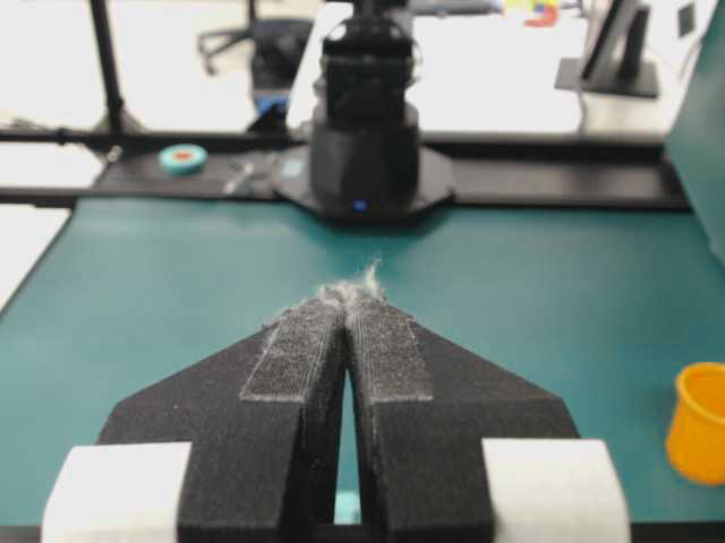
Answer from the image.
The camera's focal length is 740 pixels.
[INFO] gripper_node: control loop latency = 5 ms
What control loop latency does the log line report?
5 ms
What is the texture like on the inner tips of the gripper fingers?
Rough, with fine ridges and frayed ends
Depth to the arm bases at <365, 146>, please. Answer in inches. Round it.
About 30 inches.
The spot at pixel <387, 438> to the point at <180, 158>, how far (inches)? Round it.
Looks like 33 inches.
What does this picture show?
A gripper with dark, worn fingertips is held over a teal work surface, with an orange cup at the right and a black robot arm base at the far edge.
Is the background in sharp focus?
No, it's blurry
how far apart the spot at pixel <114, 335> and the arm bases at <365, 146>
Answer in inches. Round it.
Straight line: 12 inches.
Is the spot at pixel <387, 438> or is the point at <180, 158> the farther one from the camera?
The more distant is the point at <180, 158>.
